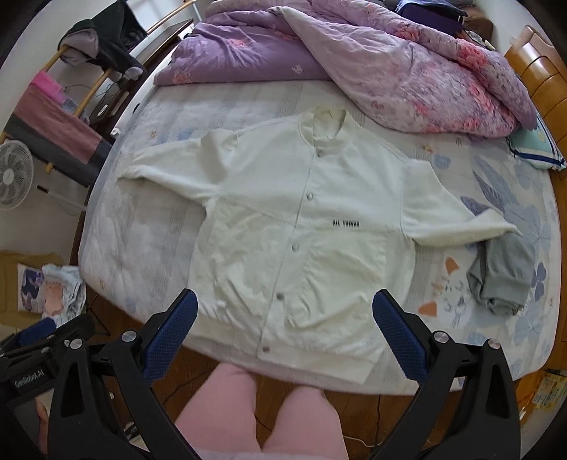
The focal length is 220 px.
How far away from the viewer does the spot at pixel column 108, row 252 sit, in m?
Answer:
0.660 m
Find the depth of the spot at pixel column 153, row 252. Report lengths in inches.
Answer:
24.7 in
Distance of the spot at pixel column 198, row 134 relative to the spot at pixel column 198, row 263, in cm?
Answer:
46.4 cm
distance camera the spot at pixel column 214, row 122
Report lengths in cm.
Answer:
68.9 cm
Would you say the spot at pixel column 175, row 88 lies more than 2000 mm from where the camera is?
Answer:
no
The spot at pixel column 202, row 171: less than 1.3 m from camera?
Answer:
yes
